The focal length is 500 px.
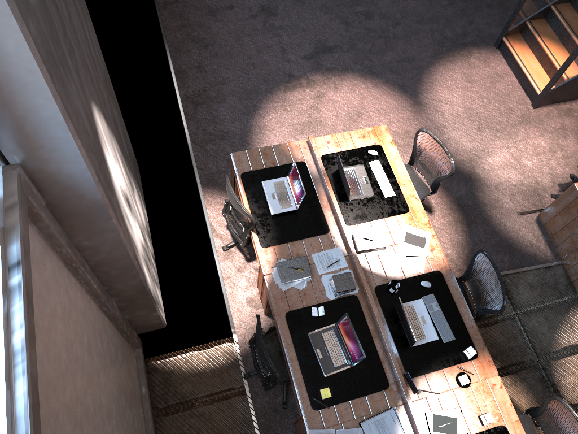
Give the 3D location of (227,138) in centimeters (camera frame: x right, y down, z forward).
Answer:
(-75, -95, 610)

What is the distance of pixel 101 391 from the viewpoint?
3068 millimetres

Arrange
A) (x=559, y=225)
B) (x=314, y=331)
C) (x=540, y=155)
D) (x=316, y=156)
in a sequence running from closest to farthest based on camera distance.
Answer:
(x=314, y=331) < (x=316, y=156) < (x=559, y=225) < (x=540, y=155)

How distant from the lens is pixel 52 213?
2.61 m

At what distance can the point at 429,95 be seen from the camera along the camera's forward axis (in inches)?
264

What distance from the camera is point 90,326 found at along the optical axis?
3.15m

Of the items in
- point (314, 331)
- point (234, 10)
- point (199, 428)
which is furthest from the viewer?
point (234, 10)

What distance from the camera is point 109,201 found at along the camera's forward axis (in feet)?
8.96

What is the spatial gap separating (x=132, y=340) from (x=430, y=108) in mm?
4640

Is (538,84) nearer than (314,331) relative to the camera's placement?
No

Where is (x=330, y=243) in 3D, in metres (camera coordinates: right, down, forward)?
(0.39, 0.25, 4.75)

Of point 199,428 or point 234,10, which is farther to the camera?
point 234,10

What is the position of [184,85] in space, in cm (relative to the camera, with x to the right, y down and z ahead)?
(-134, -168, 641)

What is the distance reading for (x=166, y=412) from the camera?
4.63m

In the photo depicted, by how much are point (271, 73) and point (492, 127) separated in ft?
9.82

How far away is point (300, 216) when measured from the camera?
4.85 m

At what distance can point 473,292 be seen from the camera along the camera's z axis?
15.9 feet

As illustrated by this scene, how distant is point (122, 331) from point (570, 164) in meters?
5.69

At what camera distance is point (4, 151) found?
2106mm

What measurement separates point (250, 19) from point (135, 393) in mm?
5174

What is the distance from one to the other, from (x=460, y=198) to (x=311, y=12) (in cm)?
347

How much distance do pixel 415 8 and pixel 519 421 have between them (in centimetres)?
585

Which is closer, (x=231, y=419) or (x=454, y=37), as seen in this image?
(x=231, y=419)
